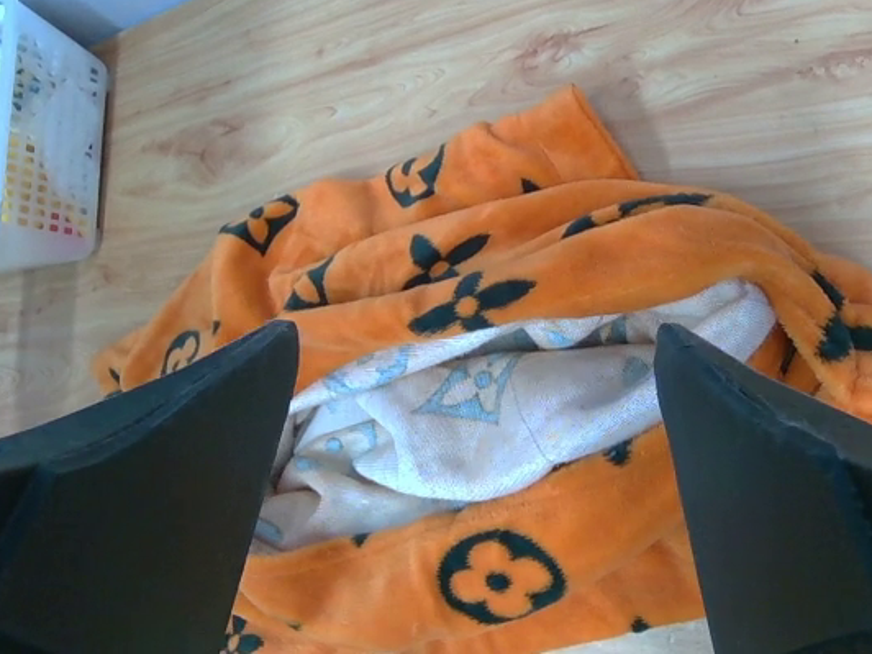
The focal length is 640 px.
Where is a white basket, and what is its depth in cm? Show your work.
Position in the image: (31, 130)
Endpoints: (45, 22), (45, 264)
Size in pixels = 264 - 22 = 242 px
Actual size ≈ 21.1 cm
Depth = focal length * actual size / size in pixels = 640 * 21.1 / 242 = 55.8 cm
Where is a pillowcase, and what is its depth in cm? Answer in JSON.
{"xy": [523, 230], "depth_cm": 32.7}
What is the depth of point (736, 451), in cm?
10.0
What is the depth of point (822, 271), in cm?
26.2
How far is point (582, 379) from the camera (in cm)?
28.6
